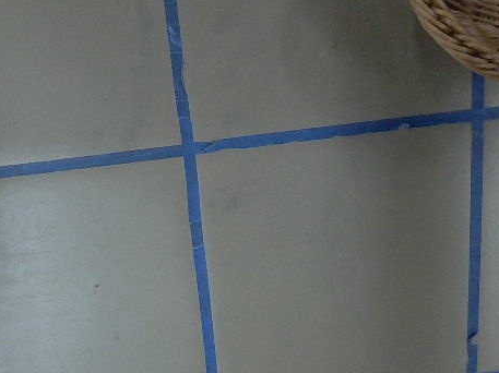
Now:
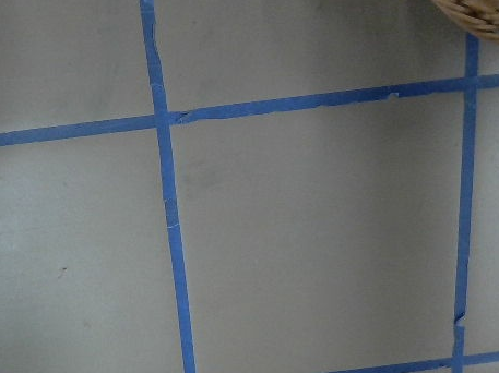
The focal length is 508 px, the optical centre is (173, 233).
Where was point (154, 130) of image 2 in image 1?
[181, 159]
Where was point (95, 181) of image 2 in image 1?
[127, 205]
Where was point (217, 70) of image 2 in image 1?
[240, 104]
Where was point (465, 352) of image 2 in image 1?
[479, 370]
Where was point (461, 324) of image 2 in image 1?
[474, 342]
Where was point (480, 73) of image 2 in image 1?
[487, 106]
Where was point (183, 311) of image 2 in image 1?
[207, 327]
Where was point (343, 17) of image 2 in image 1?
[356, 56]
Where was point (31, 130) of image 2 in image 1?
[69, 159]
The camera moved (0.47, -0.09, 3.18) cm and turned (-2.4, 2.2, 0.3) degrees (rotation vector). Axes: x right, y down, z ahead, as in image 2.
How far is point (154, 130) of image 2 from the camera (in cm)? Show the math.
Match in image 1: (181, 159)
Lens distortion: small
Without the rotation = (181, 159) rotated by (2.4, -2.2, -0.3) degrees = (161, 137)
Disparity in x = 161 - 154 = 7 px, too small to triangulate
Depth by eye ≈ 38.6 cm
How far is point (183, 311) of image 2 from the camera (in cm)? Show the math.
Match in image 1: (207, 327)
Lens distortion: small
Without the rotation = (207, 327) rotated by (2.4, -2.2, -0.3) degrees = (188, 305)
Disparity in y = 305 - 311 = -6 px, too small to triangulate
Depth by eye ≈ 42.9 cm
